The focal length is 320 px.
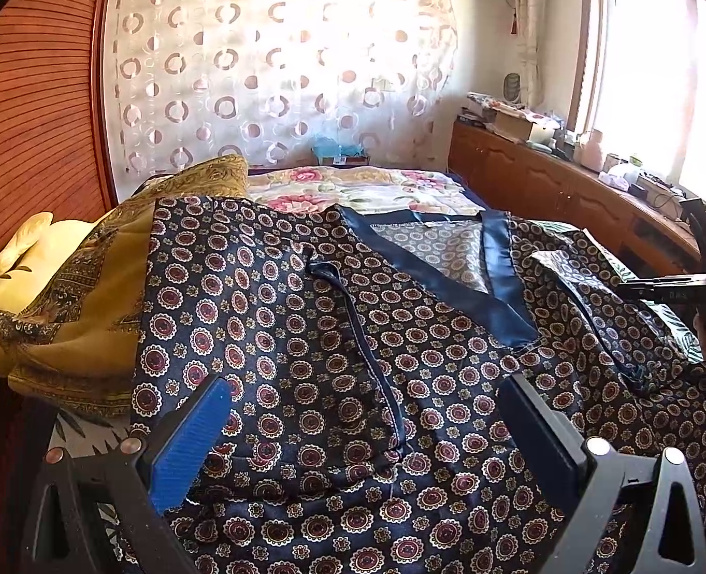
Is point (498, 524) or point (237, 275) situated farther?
point (237, 275)

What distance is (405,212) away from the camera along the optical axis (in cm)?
39.7

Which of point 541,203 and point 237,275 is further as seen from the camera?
point 541,203

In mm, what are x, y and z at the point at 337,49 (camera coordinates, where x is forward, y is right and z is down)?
(1560, -108, -1451)

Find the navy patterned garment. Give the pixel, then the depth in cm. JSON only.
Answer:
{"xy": [319, 356], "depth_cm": 21.6}

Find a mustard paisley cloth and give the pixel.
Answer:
(86,314)

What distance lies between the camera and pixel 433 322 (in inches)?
9.40

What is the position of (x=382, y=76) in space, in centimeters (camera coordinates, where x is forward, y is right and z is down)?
(171.9, 17.8, -134.6)

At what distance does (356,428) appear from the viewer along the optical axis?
16.8 centimetres

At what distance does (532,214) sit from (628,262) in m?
0.629

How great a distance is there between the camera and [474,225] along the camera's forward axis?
0.372 m

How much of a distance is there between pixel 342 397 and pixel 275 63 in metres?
1.999

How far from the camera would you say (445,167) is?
2199 millimetres

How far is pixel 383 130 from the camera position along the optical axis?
1.937m

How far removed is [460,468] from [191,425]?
14.1 cm

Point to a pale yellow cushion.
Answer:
(22, 267)

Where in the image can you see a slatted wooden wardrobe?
(24, 112)

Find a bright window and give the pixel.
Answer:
(682, 97)

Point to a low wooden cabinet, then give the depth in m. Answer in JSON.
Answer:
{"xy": [542, 175], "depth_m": 1.377}

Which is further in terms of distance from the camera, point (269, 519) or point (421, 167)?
point (421, 167)

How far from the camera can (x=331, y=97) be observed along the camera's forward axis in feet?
5.761

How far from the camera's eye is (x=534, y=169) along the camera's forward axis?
4.668 feet

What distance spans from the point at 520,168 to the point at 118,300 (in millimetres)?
1855
